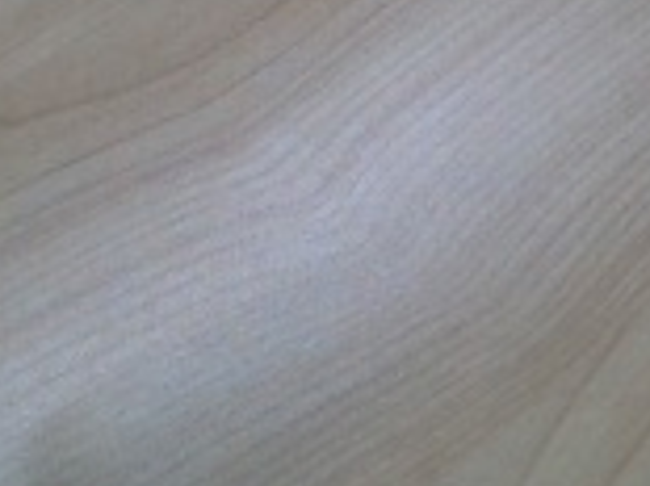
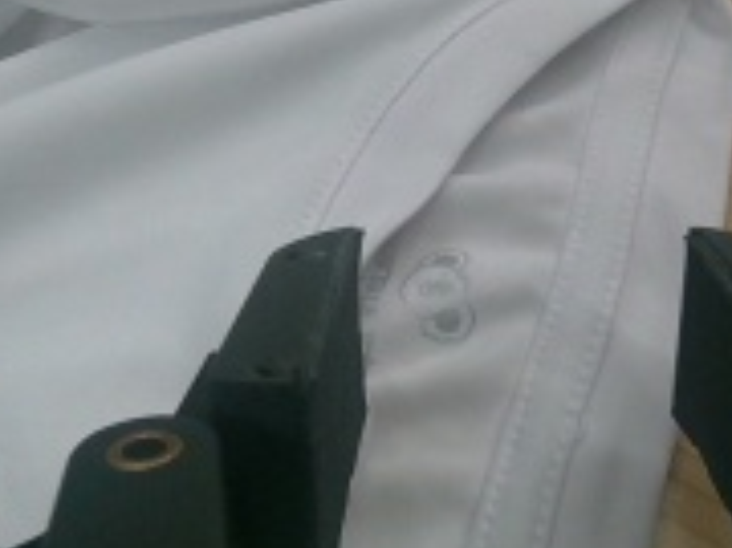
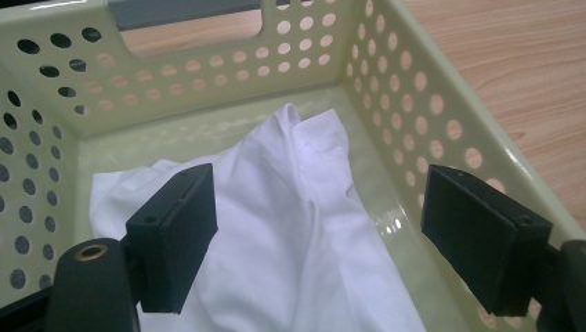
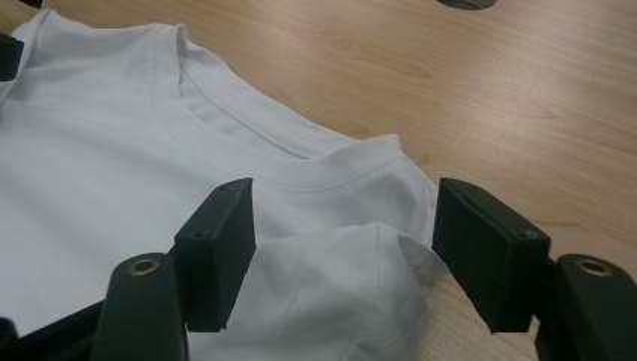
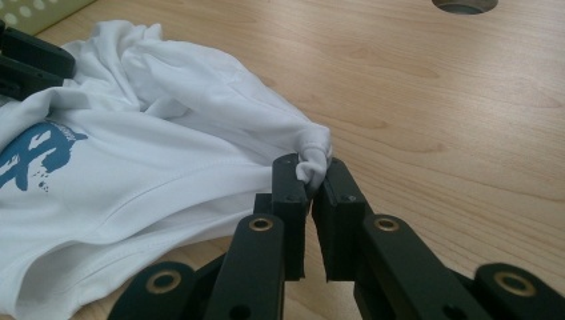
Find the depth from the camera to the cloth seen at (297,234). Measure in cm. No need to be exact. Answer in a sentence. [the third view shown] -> The cloth seen at (297,234) sits 14 centimetres from the camera.
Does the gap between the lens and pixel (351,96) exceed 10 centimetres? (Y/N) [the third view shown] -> Y
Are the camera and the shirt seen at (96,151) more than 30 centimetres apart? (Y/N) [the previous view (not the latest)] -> N
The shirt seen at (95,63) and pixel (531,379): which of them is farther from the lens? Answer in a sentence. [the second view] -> From the camera's viewpoint, the farther of the shirt seen at (95,63) and pixel (531,379) is the shirt seen at (95,63).
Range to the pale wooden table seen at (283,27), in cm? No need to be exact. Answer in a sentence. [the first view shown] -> The camera is separated from the pale wooden table seen at (283,27) by 16 centimetres.
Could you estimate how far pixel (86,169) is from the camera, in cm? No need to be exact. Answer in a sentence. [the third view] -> Pixel (86,169) sits 19 centimetres from the camera.
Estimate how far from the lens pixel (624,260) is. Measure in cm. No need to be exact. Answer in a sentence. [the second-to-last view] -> Pixel (624,260) appears at a camera distance of 13 centimetres.
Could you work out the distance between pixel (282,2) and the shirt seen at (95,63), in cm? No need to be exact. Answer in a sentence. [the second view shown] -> Going straight from pixel (282,2) to the shirt seen at (95,63) covers 3 centimetres.
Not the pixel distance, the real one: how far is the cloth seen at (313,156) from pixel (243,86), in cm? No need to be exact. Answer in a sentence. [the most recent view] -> The cloth seen at (313,156) and pixel (243,86) are 8 centimetres apart.
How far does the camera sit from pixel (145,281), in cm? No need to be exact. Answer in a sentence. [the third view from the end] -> Pixel (145,281) has a depth from the camera of 7 centimetres.
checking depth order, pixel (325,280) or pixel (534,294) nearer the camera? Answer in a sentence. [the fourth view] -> Depth-wise, of pixel (325,280) and pixel (534,294), the nearer is pixel (534,294).
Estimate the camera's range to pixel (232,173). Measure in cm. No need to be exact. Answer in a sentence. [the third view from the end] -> Along the camera's viewing axis, pixel (232,173) is 16 centimetres out.
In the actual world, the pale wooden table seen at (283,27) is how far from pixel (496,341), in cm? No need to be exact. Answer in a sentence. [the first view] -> Measured in 3D, the distance from the pale wooden table seen at (283,27) to pixel (496,341) is 7 centimetres.
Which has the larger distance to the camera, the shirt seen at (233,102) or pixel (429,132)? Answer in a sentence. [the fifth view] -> For the shirt seen at (233,102) versus pixel (429,132), the deeper object is pixel (429,132).
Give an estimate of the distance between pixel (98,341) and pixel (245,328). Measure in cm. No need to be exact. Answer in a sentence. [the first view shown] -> The distance from pixel (98,341) to pixel (245,328) is 2 centimetres.
